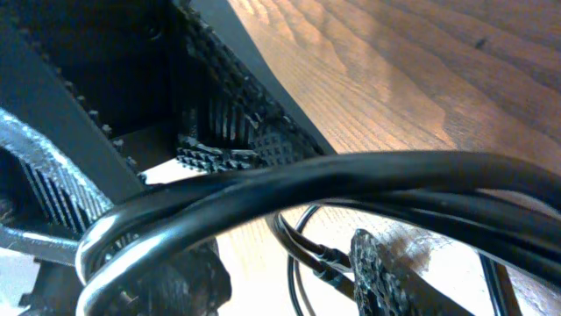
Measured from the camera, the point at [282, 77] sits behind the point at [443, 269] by 146 millimetres.
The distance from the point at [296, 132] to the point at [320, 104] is 137 millimetres.
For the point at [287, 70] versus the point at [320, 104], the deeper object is the point at [287, 70].
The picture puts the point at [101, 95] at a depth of 91 millimetres.
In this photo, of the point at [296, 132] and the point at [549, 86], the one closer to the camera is the point at [296, 132].
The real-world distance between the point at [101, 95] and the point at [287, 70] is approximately 190 millimetres.
